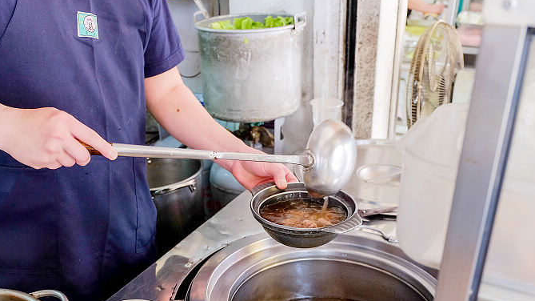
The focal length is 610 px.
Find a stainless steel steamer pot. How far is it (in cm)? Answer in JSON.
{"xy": [251, 69], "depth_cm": 144.9}
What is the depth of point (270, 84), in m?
1.48
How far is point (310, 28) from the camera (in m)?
1.60
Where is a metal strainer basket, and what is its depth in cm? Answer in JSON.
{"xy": [302, 232], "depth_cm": 88.2}
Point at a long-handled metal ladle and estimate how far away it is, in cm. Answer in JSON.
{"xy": [312, 163], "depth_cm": 94.4}
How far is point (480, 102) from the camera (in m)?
0.43
